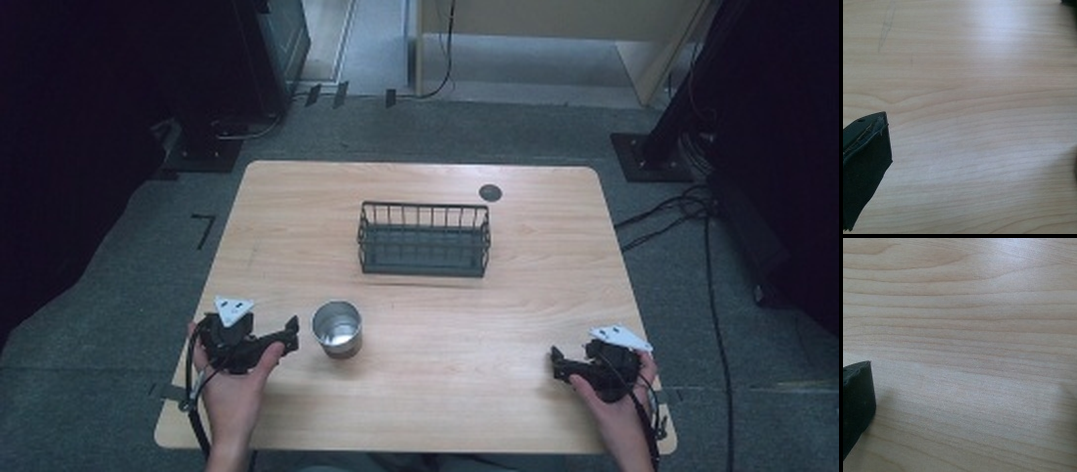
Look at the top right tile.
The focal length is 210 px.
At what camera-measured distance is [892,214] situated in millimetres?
148

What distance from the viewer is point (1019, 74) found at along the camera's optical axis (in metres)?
0.210

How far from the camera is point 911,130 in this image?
0.178m

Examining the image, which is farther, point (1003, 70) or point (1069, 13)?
point (1069, 13)

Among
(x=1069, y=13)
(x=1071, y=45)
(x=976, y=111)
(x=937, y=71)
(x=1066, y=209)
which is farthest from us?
(x=1069, y=13)

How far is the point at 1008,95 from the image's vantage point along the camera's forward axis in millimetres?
197

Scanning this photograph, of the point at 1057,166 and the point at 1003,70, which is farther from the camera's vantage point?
the point at 1003,70

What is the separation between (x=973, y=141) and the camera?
0.174 m

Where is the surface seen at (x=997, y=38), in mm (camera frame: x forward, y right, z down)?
(236, 42, -88)

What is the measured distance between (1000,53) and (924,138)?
123 mm

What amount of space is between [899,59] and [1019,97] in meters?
0.126

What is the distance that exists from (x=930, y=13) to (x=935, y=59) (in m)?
0.078

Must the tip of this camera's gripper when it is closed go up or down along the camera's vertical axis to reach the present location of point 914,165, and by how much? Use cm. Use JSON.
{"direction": "down", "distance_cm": 3.5}

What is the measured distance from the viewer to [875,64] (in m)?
0.214

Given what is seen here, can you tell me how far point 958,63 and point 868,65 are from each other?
0.292 ft

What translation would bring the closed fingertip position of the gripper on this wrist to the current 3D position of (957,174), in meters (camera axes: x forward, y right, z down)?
(0.050, -0.016, 0.042)

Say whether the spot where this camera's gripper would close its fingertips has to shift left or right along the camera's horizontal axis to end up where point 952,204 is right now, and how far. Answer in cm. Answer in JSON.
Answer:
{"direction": "left", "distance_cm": 2.0}

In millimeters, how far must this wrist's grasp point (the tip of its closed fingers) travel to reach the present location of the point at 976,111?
77

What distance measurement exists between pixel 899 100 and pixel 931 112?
3.2cm

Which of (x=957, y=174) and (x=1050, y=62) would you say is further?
(x=1050, y=62)

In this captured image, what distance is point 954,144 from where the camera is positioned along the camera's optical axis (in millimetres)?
172

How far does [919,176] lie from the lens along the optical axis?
16.0cm

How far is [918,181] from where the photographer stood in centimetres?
15.8

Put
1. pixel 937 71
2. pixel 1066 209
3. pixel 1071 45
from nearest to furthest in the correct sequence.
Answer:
pixel 1066 209, pixel 937 71, pixel 1071 45

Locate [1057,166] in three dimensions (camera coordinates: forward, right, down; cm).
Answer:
(16.4, 7.7, 3.9)

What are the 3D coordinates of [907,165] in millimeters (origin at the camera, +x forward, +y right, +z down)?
(164, -40, 37)

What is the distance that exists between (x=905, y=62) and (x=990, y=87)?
90 millimetres
